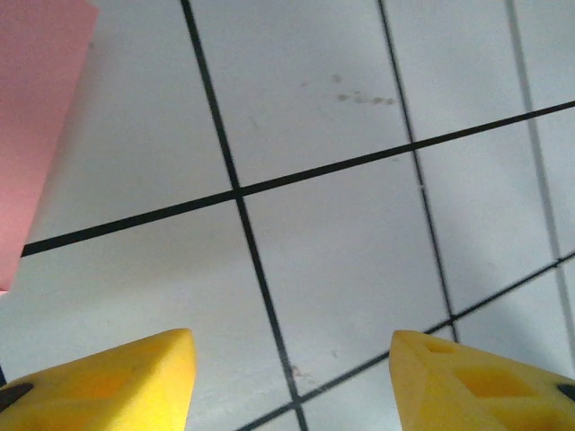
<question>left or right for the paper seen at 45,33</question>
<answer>left</answer>
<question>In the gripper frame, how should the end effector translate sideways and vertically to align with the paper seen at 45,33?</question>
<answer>8.9 centimetres left; 7.5 centimetres up</answer>
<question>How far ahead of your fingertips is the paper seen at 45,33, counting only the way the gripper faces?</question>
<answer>7.4 centimetres</answer>
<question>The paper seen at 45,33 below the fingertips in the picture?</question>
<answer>no</answer>
